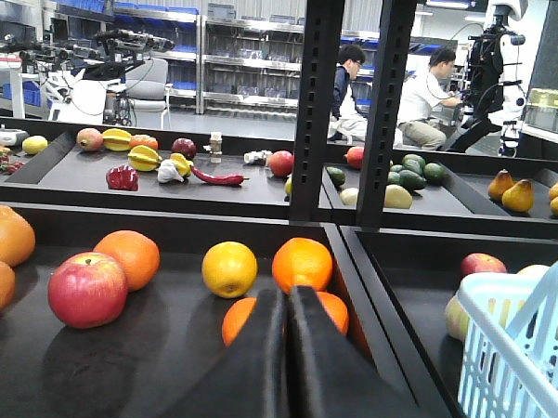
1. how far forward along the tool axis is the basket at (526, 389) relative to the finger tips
roughly 166 millimeters
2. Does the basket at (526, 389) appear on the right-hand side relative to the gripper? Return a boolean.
true
